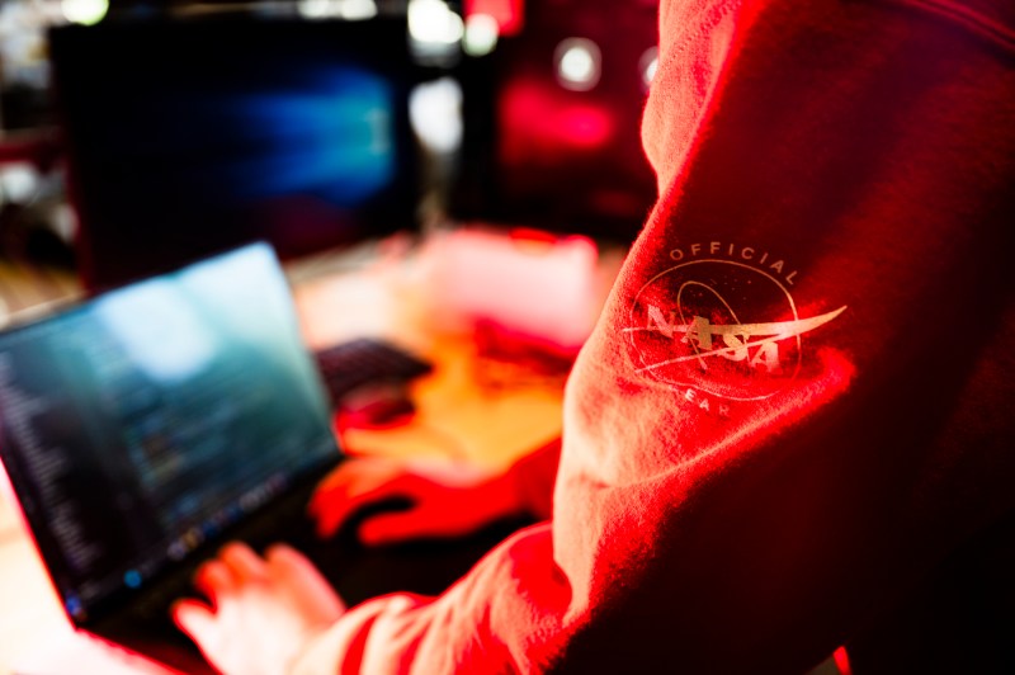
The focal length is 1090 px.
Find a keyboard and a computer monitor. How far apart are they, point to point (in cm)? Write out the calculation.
Keyboard: pixel (367, 366), depth ≈ 162.3 cm
Computer monitor: pixel (234, 138), depth ≈ 149.8 cm
Gap in the image plane ≈ 35.5 cm
Depth gap = 162.3 - 149.8 = 12.5 cm
Distance = √(gap in the image plane² + depth gap²) = √(35.5² + 12.5²) = 37.6 cm
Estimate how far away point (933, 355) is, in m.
0.779
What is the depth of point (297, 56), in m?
1.554
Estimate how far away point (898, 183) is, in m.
0.749
